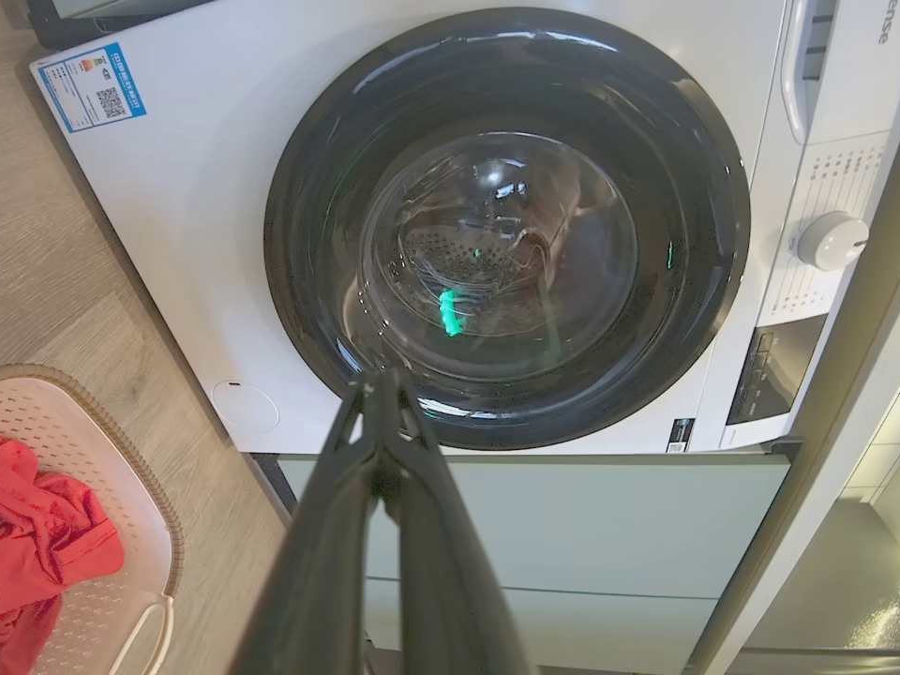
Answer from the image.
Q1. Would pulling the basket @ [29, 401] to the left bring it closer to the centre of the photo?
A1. no

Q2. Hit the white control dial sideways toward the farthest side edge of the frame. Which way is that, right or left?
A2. left

